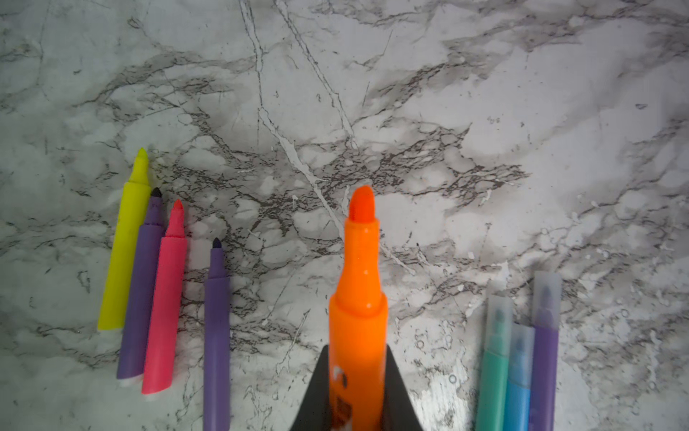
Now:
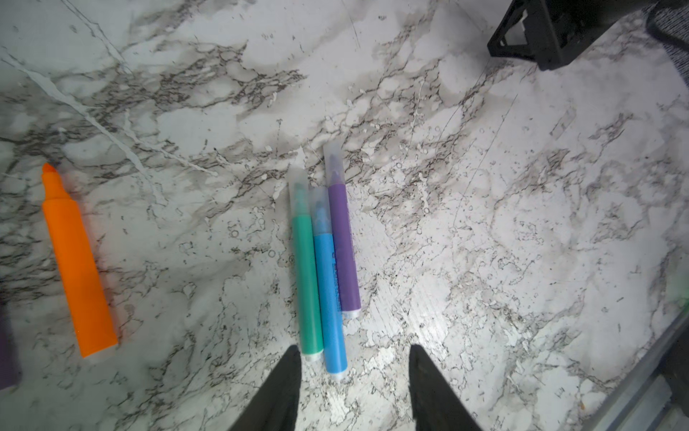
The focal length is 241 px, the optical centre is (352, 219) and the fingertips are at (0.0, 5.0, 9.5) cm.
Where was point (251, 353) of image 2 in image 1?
out of view
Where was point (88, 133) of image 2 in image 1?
[313, 205]
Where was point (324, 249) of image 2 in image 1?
[520, 409]
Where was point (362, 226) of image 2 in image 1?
[561, 380]
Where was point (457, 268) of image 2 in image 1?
out of view
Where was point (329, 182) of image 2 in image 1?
[535, 318]
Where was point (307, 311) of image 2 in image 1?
out of view
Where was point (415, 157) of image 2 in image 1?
[650, 308]
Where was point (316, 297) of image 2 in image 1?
out of view
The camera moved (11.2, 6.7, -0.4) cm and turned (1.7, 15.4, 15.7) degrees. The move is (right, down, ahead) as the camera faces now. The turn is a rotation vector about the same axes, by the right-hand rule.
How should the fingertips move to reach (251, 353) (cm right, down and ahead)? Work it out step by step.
Match in image 1: out of view, so can't triangulate
Estimated depth ≈ 17.0 cm
Right of the camera ≈ -7.1 cm
Down from the camera ≈ 8.9 cm
Offset = (right, down, depth) - fingertips = (-7.1, 8.9, 17.0) - (0.0, 5.0, 9.5) = (-7.1, 3.9, 7.5) cm
Is that point where the fingertips would close? no
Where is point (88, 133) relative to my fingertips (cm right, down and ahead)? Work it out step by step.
Match in image 1: (313, 205)
Lens distortion: small
With the camera's turn undone = (313, 205) rotated by (-1.7, -15.4, -15.7) degrees = (241, 233)
Parallax in x = 241 - 88 = 153 px
Pixels from centre = 241 - 352 = -111 px
Depth = (focal length * move right - pixels from centre * move ahead) / parallax = (241 * 11.2 - (-111) * (-0.4)) / 153 = (2699.2 - 44.4) / 153 = 2654.8 / 153 = 17.4 cm
Right of the camera ≈ -19.1 cm
Down from the camera ≈ -5.8 cm
Offset = (right, down, depth) - fingertips = (-19.1, -5.8, 17.4) - (0.0, 5.0, 9.5) = (-19.1, -10.8, 7.9) cm
Is that point where the fingertips would close? no
